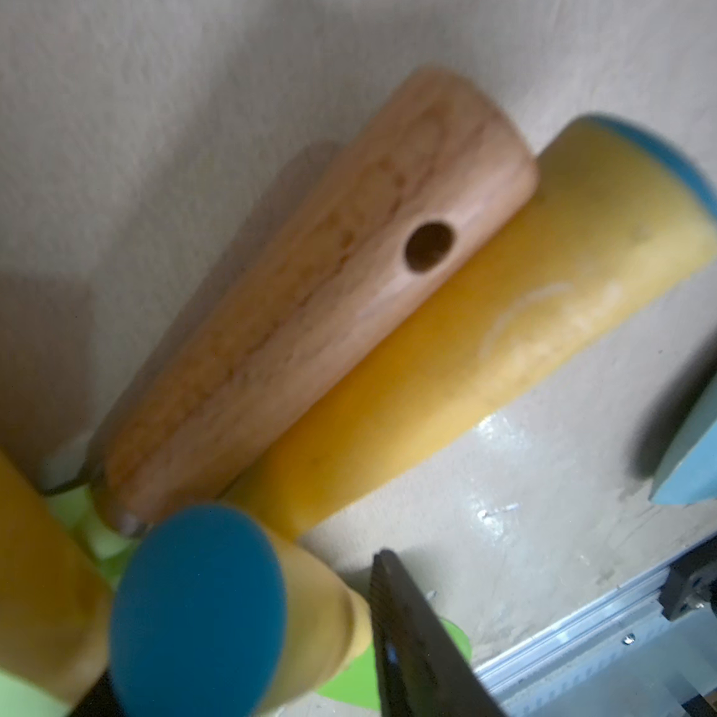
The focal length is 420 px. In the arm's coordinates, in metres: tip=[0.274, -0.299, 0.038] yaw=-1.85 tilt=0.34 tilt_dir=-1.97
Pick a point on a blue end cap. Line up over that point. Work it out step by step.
Blue end cap: at (198, 607)
Spot straight below the gripper: (279, 507)
Gap right in the image: about -0.021 m
Gap up in the image: about 0.038 m, ignoring height (the point only appears below the landing spot because of the viewpoint)
Image right, in the arm's axes = (cos(yaw), sin(yaw)) = (cos(-1.85), sin(-1.85)) = (-0.276, -0.961)
Image up, in the arm's axes = (-sin(yaw), cos(yaw)) = (0.961, -0.276)
Move = gap right * image right + gap up * image up = -0.021 * (-0.276, -0.961) + 0.038 * (0.961, -0.276) = (0.042, 0.010) m
Goal = tip + move = (0.274, -0.299) + (0.042, 0.010) = (0.316, -0.289) m
Length of the move = sqrt(0.042^2 + 0.010^2) = 0.043 m
Lined up to begin with (within 0.02 m)? 0.043 >= 0.02, so no
